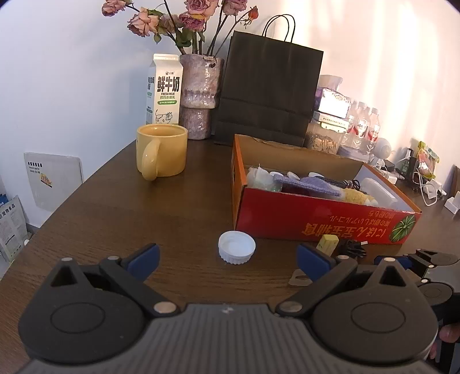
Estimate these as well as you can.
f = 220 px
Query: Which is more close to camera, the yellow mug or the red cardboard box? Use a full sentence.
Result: Looking at the yellow mug and the red cardboard box, what sits nearer the lens is the red cardboard box.
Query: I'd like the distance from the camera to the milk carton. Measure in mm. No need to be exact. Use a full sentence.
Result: The distance from the camera to the milk carton is 447 mm.
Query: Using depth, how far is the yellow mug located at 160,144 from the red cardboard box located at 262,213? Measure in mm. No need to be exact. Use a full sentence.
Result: The vector from the yellow mug located at 160,144 to the red cardboard box located at 262,213 has a length of 204 mm.
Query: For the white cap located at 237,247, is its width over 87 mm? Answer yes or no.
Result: No.
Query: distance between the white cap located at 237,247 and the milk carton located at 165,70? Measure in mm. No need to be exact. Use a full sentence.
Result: A straight line from the white cap located at 237,247 to the milk carton located at 165,70 would be 446 mm long.
